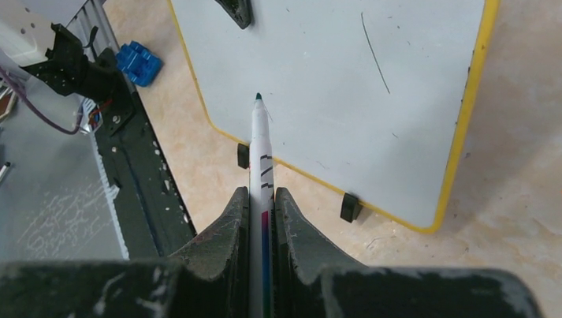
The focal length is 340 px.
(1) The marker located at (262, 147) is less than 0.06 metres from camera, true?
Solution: no
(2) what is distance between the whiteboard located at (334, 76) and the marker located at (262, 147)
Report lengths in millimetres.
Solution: It comes to 161 millimetres.
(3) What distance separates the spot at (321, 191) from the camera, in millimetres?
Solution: Somewhere near 376 millimetres.
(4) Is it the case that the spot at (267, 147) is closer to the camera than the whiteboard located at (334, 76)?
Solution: yes
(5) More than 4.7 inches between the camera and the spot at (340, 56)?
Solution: yes
